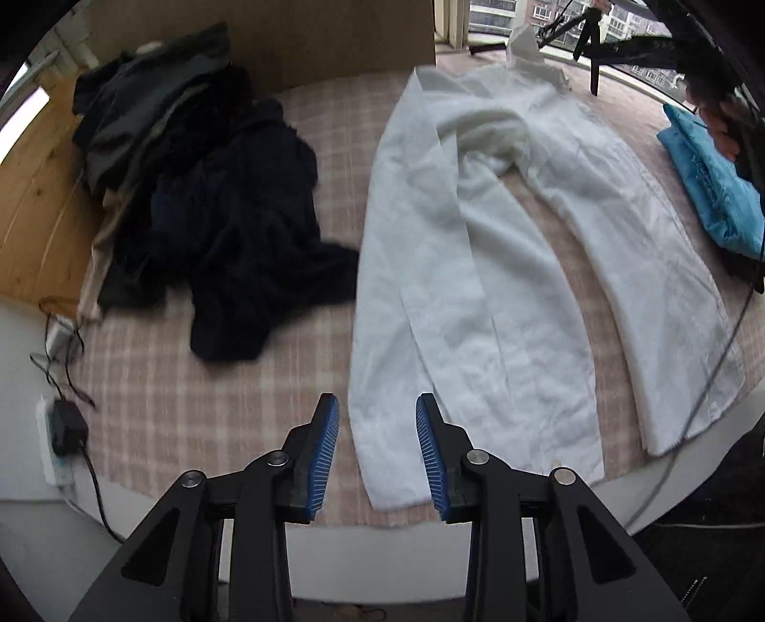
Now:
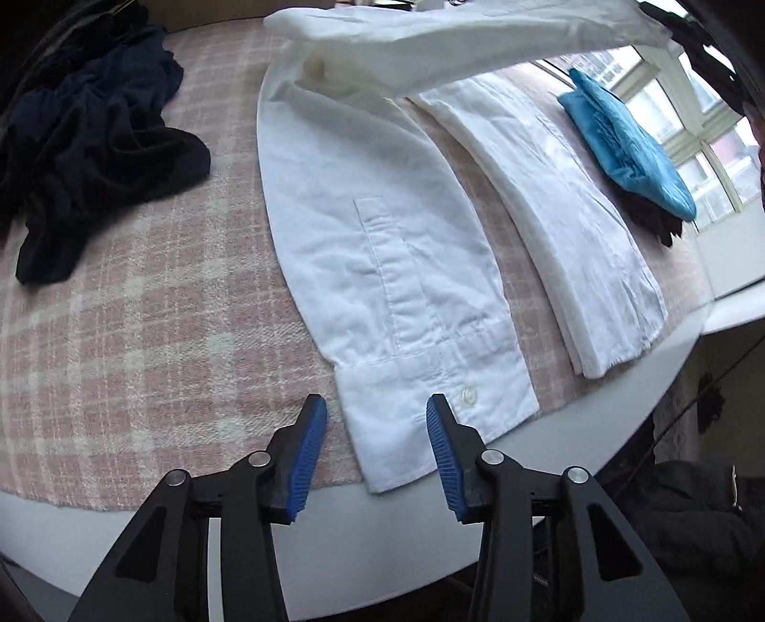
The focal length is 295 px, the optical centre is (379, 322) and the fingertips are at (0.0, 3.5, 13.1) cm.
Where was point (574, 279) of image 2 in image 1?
[654, 370]
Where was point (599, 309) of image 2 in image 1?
[673, 393]
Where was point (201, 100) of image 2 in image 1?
[344, 196]
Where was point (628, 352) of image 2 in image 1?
[694, 429]
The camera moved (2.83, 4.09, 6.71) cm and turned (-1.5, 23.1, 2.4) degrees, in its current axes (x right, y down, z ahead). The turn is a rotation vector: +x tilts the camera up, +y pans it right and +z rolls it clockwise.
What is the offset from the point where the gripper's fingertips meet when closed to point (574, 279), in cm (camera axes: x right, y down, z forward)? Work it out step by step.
In image 1: (654, 370)
Lens distortion: too large to triangulate
Depth by eye ≈ 18.1 cm
Right of the camera ≈ 14.4 cm
Down from the camera ≈ -3.2 cm
Offset = (right, down, depth) − fingertips = (14.4, -3.2, 18.1) − (0.0, 3.5, 13.1) = (14.4, -6.7, 5.0) cm
Between the fingers? no
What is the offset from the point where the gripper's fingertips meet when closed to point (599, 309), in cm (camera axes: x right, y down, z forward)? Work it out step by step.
In image 1: (673, 393)
Lens distortion: too large to triangulate
Depth by eye ≈ 18.4 cm
Right of the camera ≈ 17.4 cm
Down from the camera ≈ -1.0 cm
Offset = (right, down, depth) − fingertips = (17.4, -1.0, 18.4) − (0.0, 3.5, 13.1) = (17.4, -4.5, 5.3) cm
Between the fingers? no
